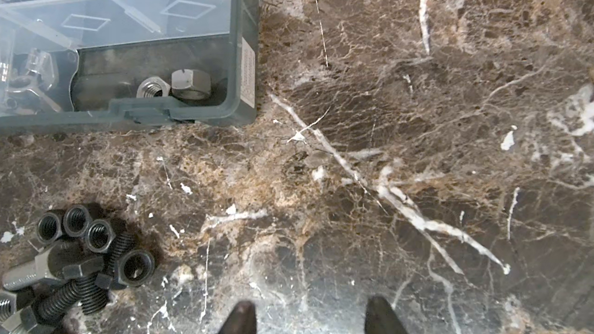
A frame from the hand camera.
Operator: If something struck the hex nut at (190, 81) on its left as seen in the photo, would the hex nut at (190, 81) move toward the middle or the edge of the frame?
Robot: the middle
Operator: If the image were cropped to keep only x < width / 2, would the hex nut at (190, 81) be cut out?
Robot: no
